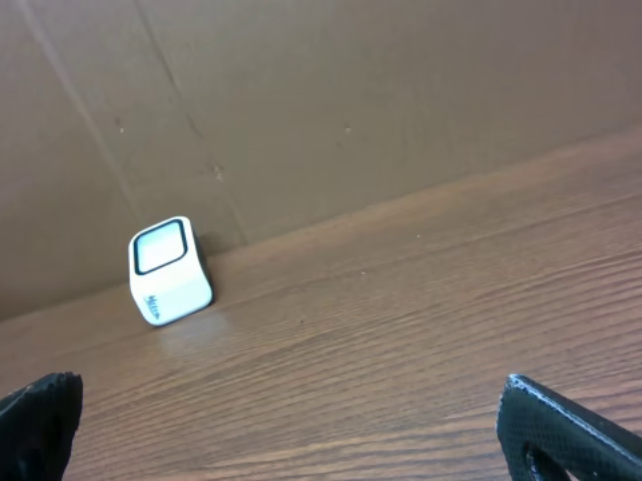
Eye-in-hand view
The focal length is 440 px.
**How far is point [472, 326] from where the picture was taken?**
36 cm, roughly.

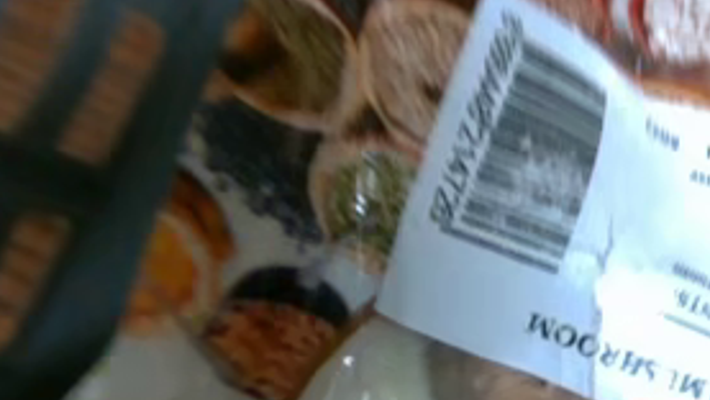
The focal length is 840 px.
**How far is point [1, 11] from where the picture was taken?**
12 cm, roughly.

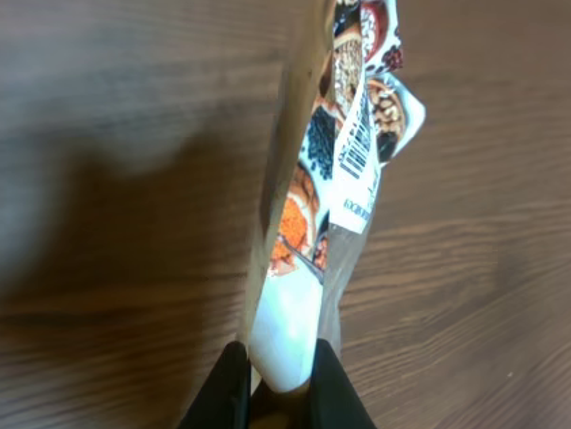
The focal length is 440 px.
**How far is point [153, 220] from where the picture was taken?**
22 cm, roughly.

